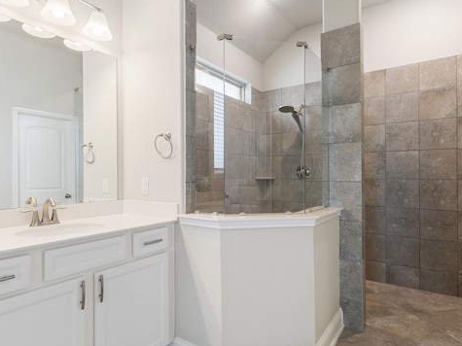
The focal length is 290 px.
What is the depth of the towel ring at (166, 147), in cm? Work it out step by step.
Edges: (164, 131), (164, 159)
Actual size ≈ 18.0 cm
Apparent size = 159 - 131 = 28 px
Distance = focal length * actual size / apparent size = 290 * 18.0 / 28 = 186.4 cm
